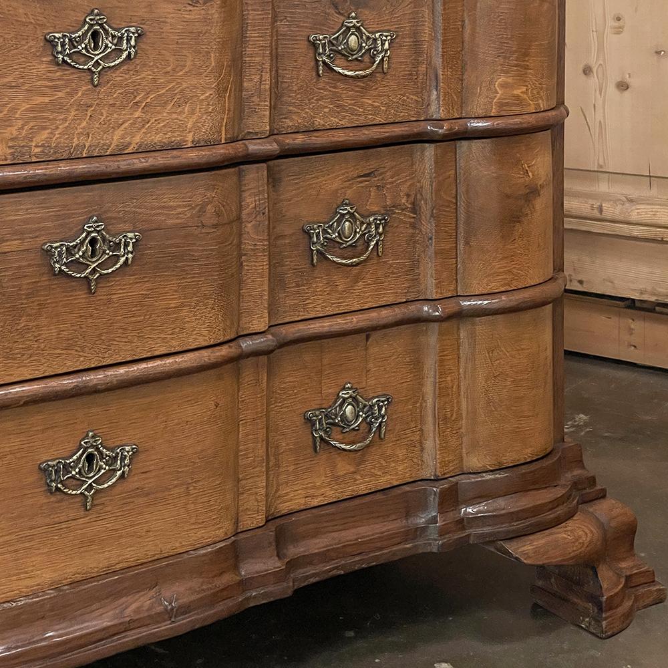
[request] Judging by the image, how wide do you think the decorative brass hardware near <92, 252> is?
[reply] approximately 0.3 feet
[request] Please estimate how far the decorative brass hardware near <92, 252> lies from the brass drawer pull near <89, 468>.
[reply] approximately 0.8 feet
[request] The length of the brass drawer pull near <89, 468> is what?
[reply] approximately 0.4 feet
